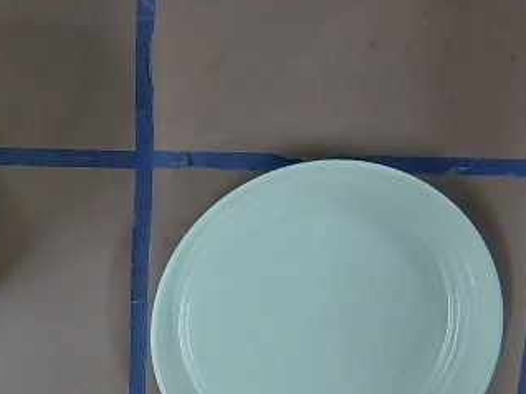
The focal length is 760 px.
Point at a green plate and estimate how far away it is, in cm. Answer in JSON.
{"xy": [326, 317], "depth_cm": 45.5}
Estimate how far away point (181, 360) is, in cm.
45.0
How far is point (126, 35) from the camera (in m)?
0.423
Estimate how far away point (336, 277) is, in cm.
44.9
